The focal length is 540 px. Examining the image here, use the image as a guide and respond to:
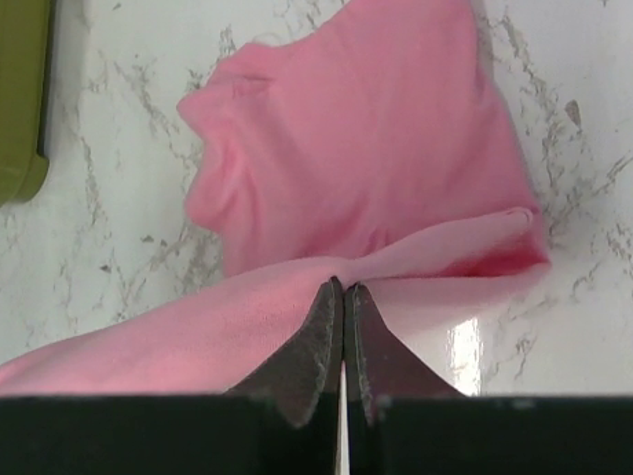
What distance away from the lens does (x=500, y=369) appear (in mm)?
311

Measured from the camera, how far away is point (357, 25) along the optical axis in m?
0.361

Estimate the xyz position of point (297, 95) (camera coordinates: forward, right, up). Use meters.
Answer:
(0.387, -0.013, 0.102)

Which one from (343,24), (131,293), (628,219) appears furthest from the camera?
(131,293)

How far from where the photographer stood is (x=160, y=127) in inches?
18.84

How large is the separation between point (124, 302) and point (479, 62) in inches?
14.43

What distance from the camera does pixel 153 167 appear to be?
483 millimetres

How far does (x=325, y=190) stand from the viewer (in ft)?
1.214

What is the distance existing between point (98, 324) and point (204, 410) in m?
0.529

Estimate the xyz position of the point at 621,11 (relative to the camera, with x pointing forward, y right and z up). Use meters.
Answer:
(0.276, 0.166, 0.123)

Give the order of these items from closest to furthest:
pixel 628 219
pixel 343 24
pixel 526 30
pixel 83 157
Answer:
pixel 628 219, pixel 526 30, pixel 343 24, pixel 83 157

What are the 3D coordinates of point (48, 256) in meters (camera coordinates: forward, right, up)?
(0.568, -0.273, -0.019)

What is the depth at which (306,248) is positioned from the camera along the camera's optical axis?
37.4cm

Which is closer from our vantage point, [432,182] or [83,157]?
[432,182]

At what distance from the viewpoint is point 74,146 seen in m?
0.549

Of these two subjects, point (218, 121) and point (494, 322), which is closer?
point (494, 322)

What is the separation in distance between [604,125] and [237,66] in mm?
273

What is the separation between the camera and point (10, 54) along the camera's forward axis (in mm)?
523

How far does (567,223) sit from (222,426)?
0.296m

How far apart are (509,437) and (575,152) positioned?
0.295m

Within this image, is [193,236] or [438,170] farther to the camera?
[193,236]

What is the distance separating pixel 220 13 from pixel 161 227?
0.614 feet

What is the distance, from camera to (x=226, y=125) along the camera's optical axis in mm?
409
